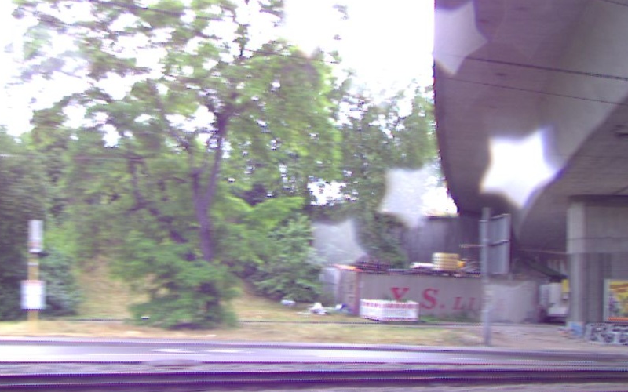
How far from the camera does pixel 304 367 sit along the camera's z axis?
14442 mm

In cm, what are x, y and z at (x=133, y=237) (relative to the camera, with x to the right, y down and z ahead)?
(-681, 147, 2865)

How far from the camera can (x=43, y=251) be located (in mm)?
39146

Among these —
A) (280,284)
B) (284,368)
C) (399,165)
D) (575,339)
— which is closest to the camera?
(284,368)

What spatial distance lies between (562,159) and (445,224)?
35.5m

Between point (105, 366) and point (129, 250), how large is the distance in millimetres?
18762

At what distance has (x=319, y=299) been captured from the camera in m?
48.0

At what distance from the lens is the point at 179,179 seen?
1216 inches

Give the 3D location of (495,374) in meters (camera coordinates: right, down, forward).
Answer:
(3.31, 3.18, 14.65)

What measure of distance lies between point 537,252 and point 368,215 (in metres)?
23.2

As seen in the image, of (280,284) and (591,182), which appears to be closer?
(591,182)

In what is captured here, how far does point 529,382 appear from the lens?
508 inches

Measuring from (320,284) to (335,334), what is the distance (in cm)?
2034

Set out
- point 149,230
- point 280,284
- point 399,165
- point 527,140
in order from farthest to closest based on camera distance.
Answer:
point 399,165 → point 280,284 → point 527,140 → point 149,230

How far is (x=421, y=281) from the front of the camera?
47074 mm

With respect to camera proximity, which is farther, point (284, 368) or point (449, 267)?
point (449, 267)

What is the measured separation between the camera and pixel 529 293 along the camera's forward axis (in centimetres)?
5001

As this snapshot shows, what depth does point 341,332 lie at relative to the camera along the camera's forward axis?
27.2m

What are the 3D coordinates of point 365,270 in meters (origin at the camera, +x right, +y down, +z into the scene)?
(2.87, 4.17, 45.63)

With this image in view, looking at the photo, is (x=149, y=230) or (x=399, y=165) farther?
(x=399, y=165)

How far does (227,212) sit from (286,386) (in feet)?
67.9

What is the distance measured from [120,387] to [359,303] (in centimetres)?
3487

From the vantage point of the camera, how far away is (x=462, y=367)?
1616cm
